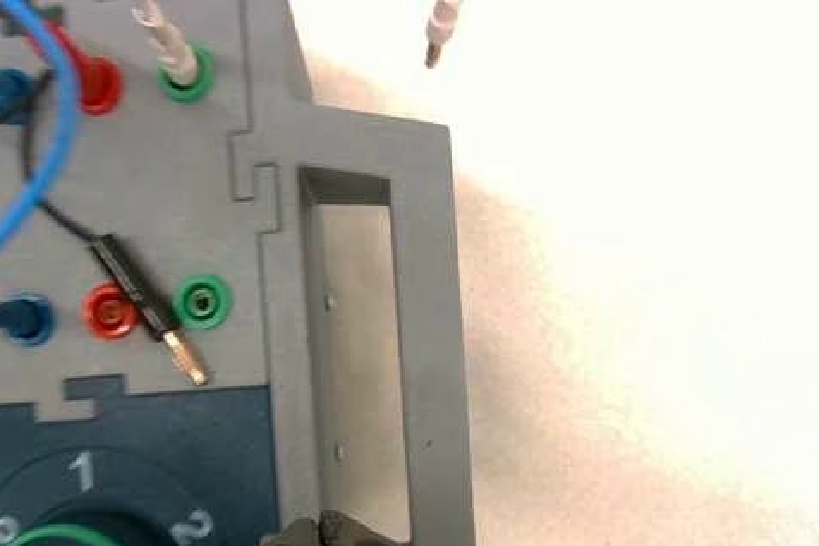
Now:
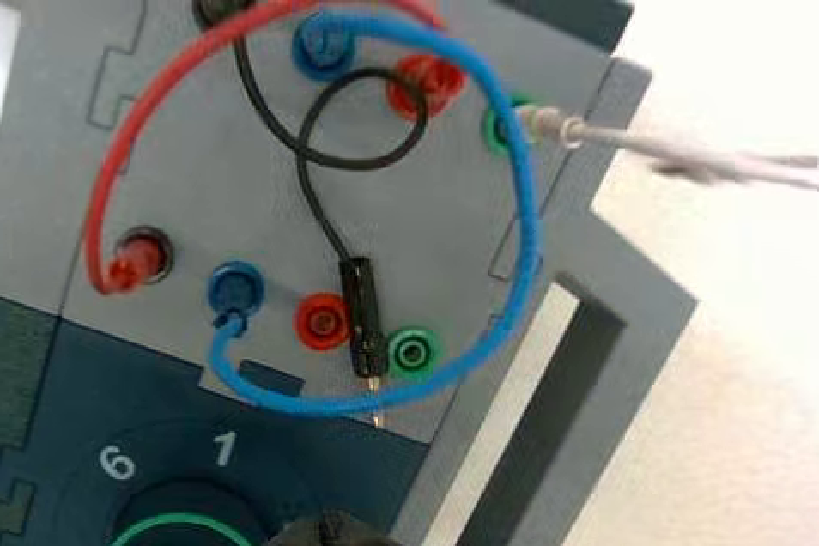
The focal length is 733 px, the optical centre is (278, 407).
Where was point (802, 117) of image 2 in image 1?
out of view
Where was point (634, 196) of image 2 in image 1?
out of view
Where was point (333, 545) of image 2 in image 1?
on the gripper
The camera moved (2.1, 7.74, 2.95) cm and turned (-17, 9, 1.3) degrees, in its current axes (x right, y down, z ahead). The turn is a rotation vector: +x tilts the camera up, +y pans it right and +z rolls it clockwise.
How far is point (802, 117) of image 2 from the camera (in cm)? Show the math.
Match in image 1: out of view, so can't triangulate
Depth: about 24.8 cm
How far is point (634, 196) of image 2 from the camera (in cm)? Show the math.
Match in image 1: out of view, so can't triangulate
Depth: about 25.7 cm
